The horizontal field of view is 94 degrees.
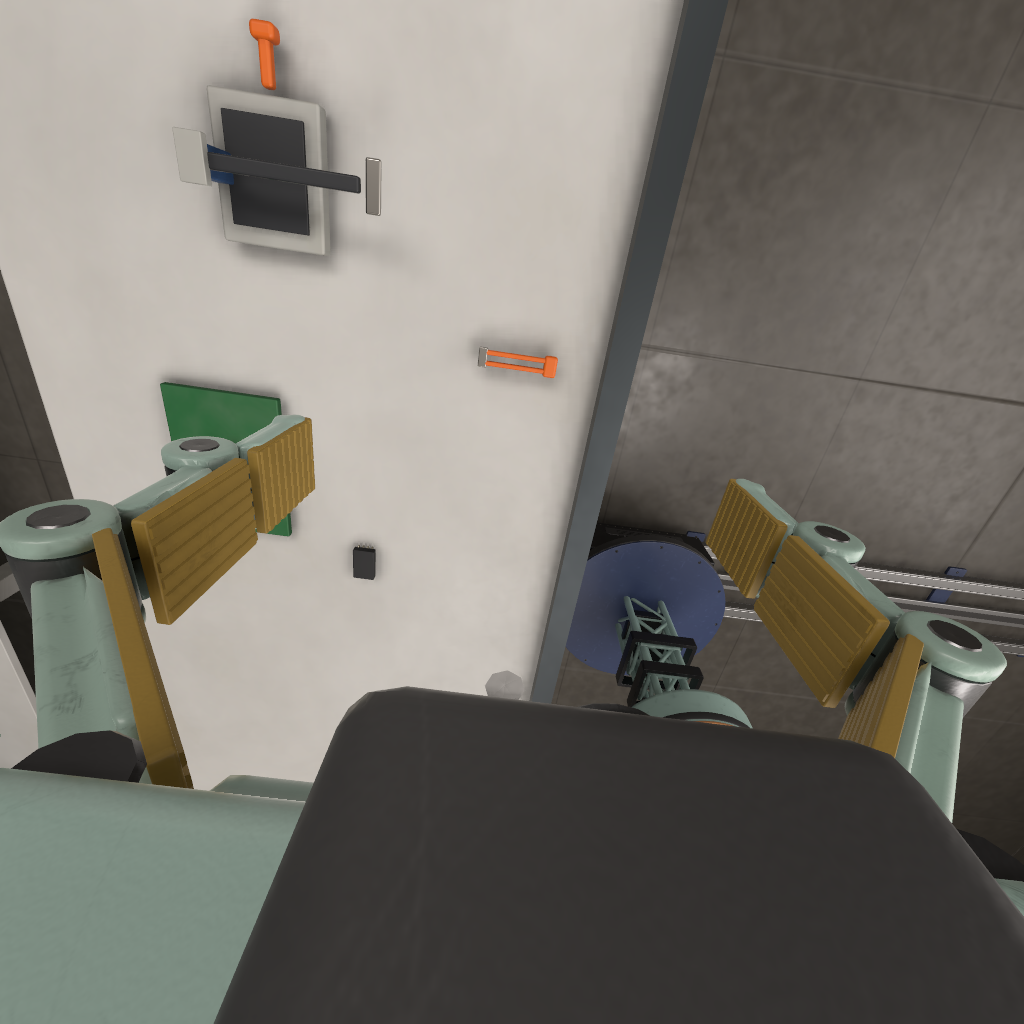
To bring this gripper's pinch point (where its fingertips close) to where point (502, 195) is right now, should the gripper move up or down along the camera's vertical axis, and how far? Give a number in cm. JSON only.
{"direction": "up", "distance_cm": 28.7}

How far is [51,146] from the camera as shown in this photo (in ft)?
1.439

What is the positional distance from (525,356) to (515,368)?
0.63 inches

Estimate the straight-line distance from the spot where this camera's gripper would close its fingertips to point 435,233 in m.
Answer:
0.375

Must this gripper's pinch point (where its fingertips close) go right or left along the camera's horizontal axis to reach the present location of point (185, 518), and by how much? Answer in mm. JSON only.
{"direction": "left", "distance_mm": 90}

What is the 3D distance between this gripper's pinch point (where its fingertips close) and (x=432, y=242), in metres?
0.373

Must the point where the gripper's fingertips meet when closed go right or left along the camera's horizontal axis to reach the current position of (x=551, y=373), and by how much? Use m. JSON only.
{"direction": "right", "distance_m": 0.039}

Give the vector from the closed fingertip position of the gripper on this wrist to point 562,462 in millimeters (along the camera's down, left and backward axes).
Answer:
(-47, -58, -363)

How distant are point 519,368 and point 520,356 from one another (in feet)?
0.040

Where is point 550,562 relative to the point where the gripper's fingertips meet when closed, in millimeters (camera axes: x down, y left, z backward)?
(81, -49, -429)

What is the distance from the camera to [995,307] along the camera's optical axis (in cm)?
121.5

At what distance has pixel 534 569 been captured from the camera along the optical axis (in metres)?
0.640

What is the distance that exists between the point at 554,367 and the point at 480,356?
0.257ft

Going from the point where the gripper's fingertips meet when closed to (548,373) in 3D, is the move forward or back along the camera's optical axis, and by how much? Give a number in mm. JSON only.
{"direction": "forward", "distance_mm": 292}

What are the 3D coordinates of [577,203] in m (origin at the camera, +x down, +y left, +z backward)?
(-0.294, -0.062, -0.448)

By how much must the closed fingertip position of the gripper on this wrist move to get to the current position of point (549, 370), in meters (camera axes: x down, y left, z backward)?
(-0.136, -0.037, -0.291)

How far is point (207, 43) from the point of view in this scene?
1.321 feet

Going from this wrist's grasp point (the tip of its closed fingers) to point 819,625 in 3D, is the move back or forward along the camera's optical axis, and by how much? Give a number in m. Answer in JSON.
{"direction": "back", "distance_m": 0.067}

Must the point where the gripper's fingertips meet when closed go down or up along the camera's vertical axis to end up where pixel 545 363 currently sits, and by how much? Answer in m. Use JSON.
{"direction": "up", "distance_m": 0.143}

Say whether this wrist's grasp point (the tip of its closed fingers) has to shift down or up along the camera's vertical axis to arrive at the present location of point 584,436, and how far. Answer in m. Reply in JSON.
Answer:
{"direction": "up", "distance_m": 0.076}
